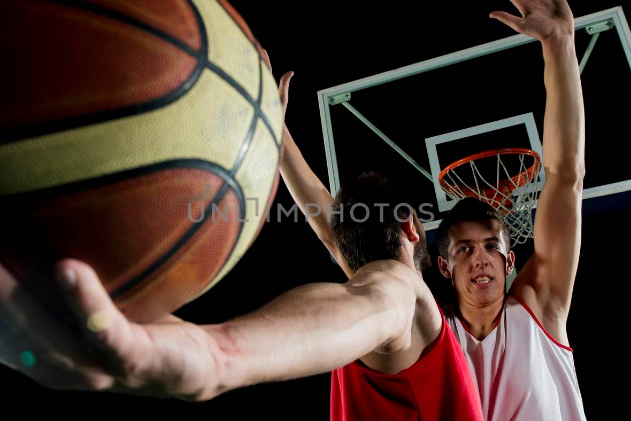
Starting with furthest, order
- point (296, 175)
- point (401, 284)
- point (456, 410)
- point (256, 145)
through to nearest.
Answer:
point (296, 175) > point (456, 410) > point (401, 284) > point (256, 145)

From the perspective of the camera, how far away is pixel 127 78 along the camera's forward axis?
577mm

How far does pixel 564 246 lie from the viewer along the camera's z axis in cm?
189

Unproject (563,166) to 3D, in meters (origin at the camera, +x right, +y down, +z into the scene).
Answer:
(0.87, -0.15, 1.78)

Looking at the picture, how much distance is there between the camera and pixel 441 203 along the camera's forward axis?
115 inches

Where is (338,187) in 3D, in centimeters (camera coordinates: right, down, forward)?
(13, -13, 283)

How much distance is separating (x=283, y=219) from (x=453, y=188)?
2321 mm

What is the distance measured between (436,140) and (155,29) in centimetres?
269

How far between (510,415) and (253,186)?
1.52 metres

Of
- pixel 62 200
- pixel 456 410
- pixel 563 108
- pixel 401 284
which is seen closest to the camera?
pixel 62 200

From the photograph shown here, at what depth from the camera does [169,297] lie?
0.64m

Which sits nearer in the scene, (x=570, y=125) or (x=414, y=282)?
(x=414, y=282)

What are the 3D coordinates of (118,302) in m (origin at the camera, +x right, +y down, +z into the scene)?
(-0.24, 0.11, 0.60)

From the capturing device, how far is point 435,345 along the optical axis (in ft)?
3.86

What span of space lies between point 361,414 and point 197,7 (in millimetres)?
978

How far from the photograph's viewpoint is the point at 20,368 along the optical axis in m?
0.52

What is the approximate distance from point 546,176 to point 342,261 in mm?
820

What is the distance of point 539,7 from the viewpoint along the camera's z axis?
1.68 metres

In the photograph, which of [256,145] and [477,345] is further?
[477,345]

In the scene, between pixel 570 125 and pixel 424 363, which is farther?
pixel 570 125

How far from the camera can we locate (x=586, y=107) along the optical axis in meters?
4.02

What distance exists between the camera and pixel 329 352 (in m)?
0.64

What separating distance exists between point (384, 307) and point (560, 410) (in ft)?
4.72
